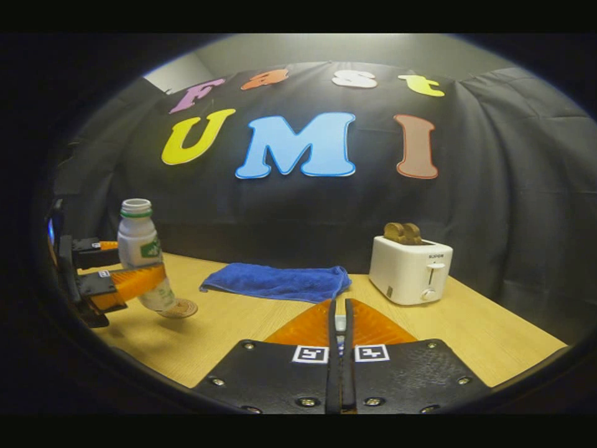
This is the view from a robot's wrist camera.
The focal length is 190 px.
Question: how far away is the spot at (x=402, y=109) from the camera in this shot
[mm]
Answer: 456 millimeters

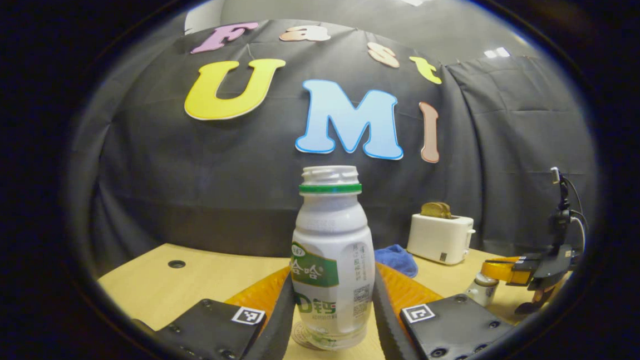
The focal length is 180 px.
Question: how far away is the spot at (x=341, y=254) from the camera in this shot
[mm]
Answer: 88 millimeters

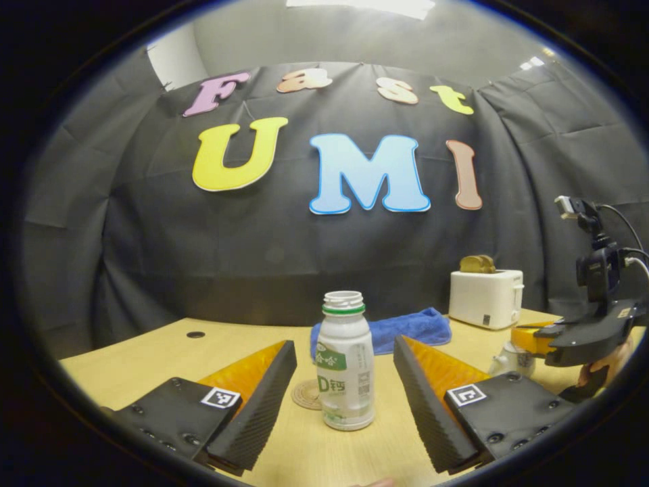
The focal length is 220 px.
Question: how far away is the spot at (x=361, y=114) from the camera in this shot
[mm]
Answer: 678 millimeters

